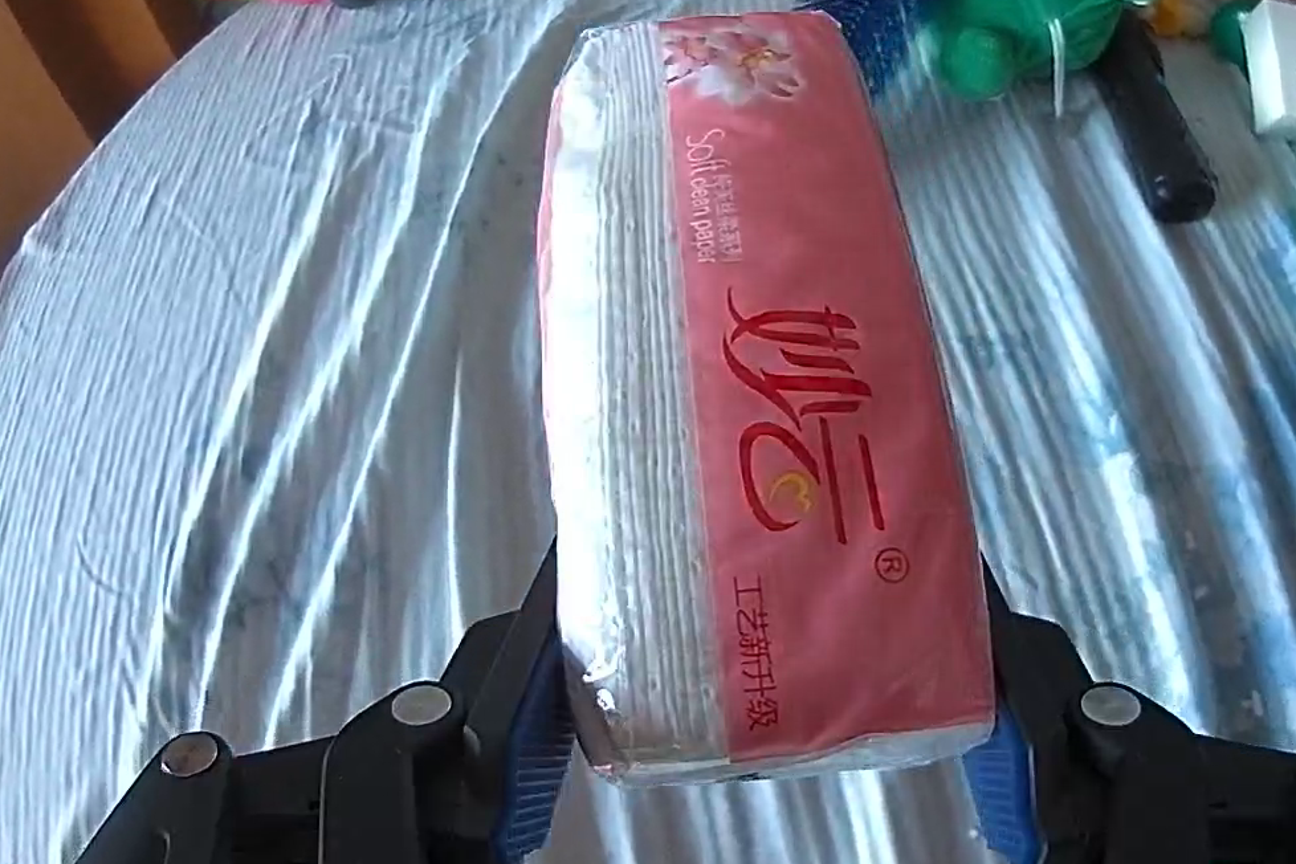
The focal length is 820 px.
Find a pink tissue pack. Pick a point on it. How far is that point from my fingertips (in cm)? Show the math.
Where the fingertips would meet: at (769, 548), depth ≈ 13.1 cm
Pink tissue pack: at (766, 532), depth ≈ 8.8 cm
Forward = object depth − fingertip depth = 8.8 − 13.1 = -4.3 cm
Right of the fingertips ≈ 0.0 cm
Down from the fingertips ≈ -1.3 cm
Total distance = √(forward² + right² + down²) = √((-4.3)² + 0.0² + (-1.3)²) = 4.5 cm
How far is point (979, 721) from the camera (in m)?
0.080
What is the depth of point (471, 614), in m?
0.272
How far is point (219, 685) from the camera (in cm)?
25.1
